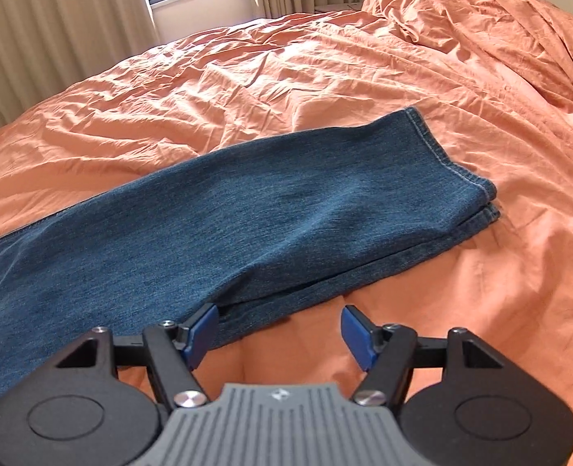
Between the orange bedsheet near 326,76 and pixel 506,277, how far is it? 17.3 in
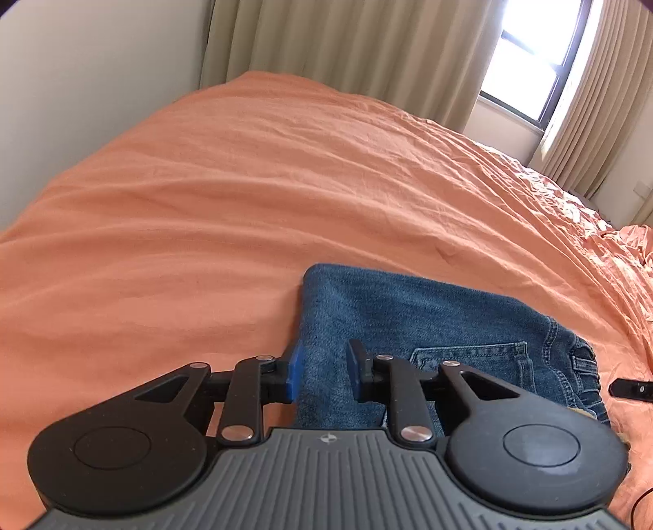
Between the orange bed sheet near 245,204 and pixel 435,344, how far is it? 8.5 in
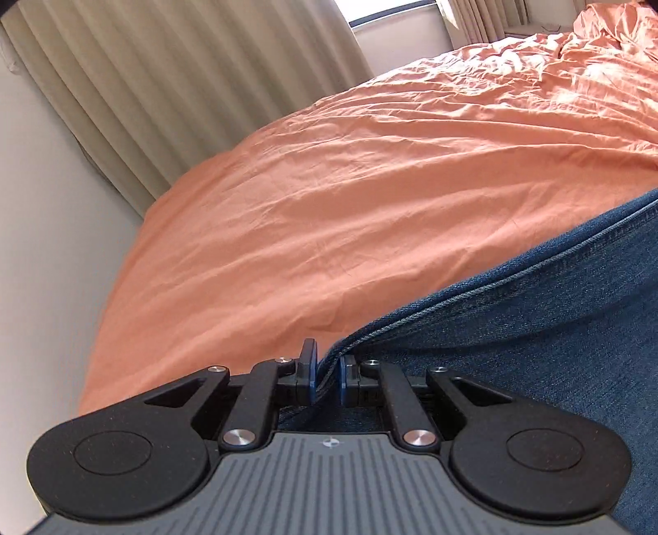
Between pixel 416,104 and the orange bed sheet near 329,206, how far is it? 13.5 in
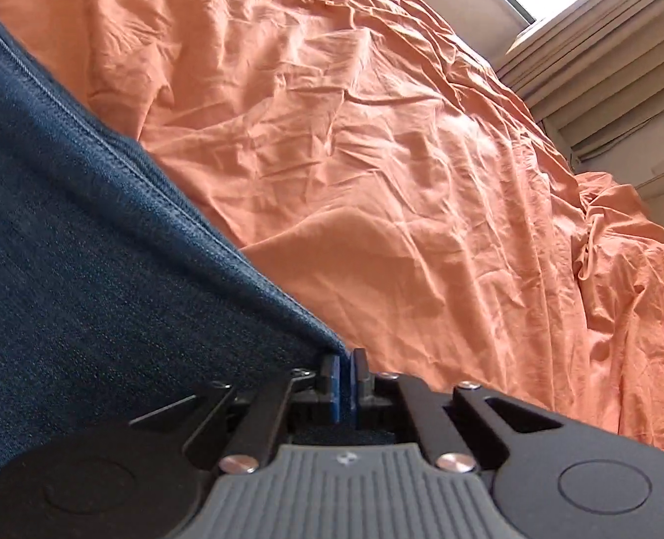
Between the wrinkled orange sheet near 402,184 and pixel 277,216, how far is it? 5.5 in
